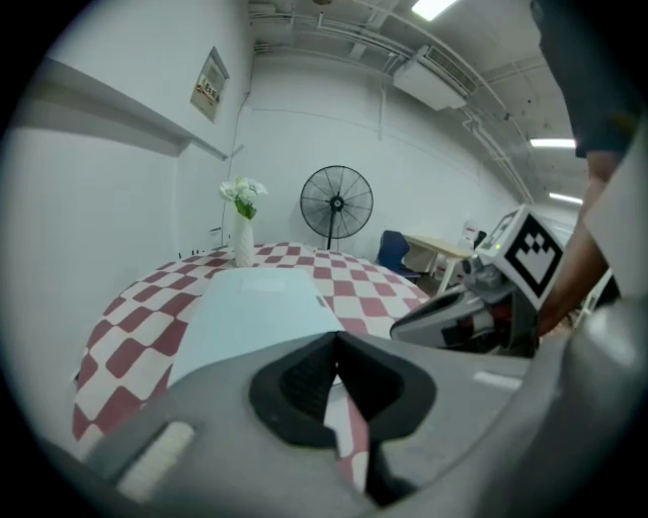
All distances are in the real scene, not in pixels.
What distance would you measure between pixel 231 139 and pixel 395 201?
2.208 metres

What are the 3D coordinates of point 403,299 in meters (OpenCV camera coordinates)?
(0.221, 0.129, 0.433)

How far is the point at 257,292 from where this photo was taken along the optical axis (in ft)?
0.921

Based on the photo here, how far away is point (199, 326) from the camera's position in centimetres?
17.7

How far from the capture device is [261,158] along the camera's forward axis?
4.819 feet

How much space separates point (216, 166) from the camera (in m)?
1.189

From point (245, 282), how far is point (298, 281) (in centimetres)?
11.8

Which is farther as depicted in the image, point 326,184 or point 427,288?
point 427,288

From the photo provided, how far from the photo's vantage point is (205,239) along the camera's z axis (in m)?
1.217

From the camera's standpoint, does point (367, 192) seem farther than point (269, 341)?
Yes

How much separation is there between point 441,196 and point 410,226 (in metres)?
0.873

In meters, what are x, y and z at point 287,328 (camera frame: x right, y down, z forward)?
(-0.066, 0.107, 0.214)

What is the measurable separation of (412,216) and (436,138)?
1463 millimetres

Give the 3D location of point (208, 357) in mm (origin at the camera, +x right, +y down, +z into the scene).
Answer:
(-158, 129, 144)

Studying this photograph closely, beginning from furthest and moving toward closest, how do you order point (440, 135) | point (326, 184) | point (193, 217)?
point (440, 135)
point (326, 184)
point (193, 217)

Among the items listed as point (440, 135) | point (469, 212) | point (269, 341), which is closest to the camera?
point (269, 341)

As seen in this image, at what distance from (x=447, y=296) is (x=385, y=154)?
2255mm

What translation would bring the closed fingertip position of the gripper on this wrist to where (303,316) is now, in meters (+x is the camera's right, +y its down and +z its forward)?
(-0.055, 0.046, 0.137)

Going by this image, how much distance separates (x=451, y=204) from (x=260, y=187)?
124.58 inches

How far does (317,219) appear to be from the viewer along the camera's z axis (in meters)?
1.642

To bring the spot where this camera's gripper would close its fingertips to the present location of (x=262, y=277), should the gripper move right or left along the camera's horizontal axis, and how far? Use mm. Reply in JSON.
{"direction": "left", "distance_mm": 166}

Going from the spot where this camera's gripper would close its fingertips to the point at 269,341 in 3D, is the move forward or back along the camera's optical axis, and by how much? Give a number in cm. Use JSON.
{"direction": "forward", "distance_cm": 7.5}

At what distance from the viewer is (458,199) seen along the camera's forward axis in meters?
2.327

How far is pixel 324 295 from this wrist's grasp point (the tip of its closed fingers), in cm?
31.9

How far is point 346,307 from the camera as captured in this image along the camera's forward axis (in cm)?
38.5

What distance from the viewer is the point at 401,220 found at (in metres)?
2.149

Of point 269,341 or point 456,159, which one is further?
point 456,159
